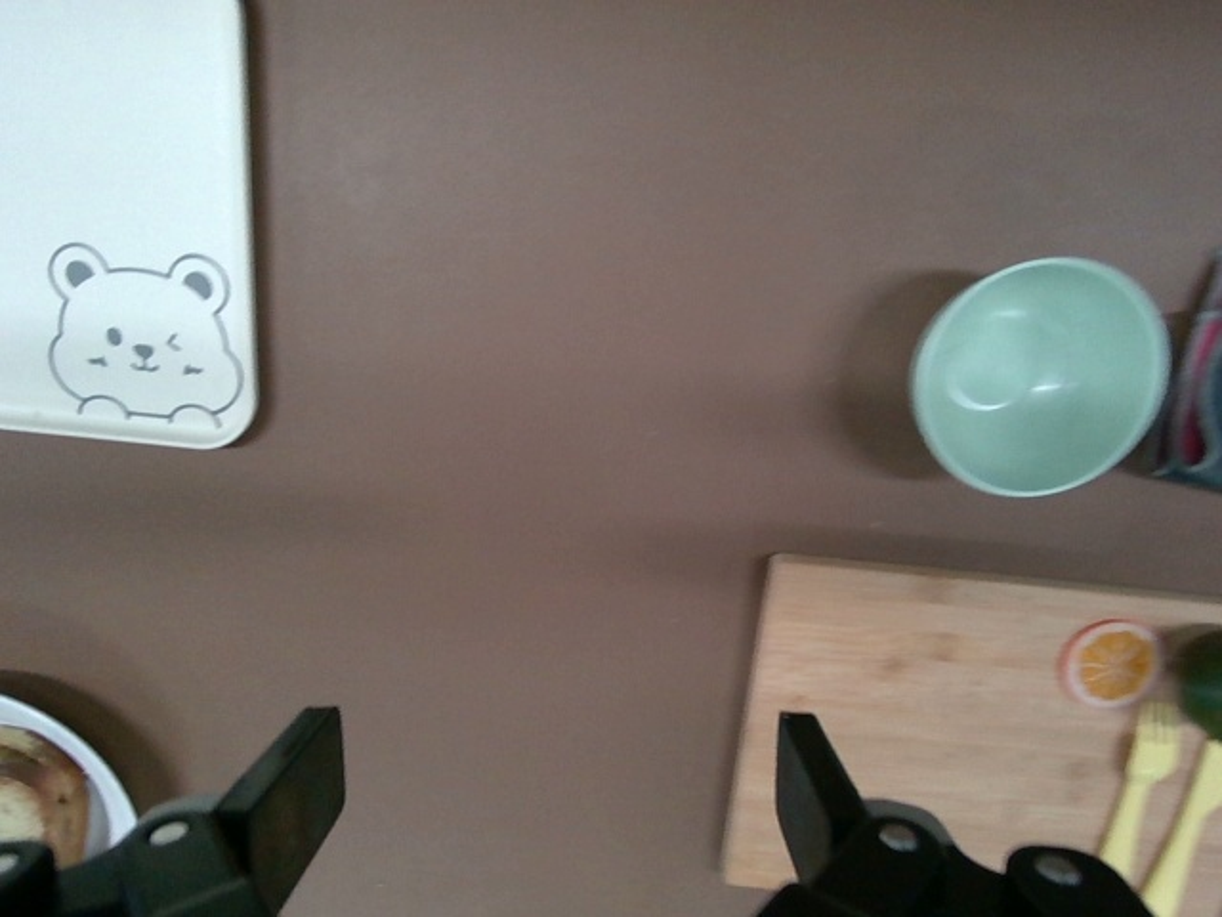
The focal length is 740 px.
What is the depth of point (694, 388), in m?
0.434
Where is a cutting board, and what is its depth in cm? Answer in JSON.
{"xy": [923, 667], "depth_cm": 45.4}
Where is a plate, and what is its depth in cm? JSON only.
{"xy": [111, 812], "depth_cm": 49.1}
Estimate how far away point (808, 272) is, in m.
0.415
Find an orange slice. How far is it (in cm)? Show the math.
Pixel: (1114, 658)
Edges: (1060, 662), (1161, 662)
Apparent span = 1161 - 1060 = 101 px
Physical span ≈ 6.0 cm
Distance = focal length * physical span / apparent span = 740 * 6.0 / 101 = 44.0 cm
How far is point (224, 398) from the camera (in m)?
0.444
